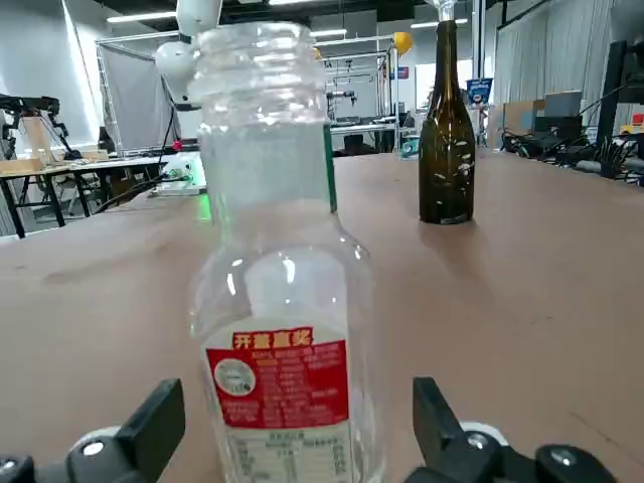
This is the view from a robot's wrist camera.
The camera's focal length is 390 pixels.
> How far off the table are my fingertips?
0.076 m
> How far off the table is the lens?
0.174 m
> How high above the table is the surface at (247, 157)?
0.166 m
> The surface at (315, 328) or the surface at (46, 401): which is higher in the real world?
The surface at (315, 328)
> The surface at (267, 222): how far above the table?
0.147 m
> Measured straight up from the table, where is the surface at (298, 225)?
0.146 m
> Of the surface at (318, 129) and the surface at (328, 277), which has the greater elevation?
The surface at (318, 129)
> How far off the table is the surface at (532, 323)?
0.000 m
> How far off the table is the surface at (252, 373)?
0.107 m
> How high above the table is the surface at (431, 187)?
0.057 m
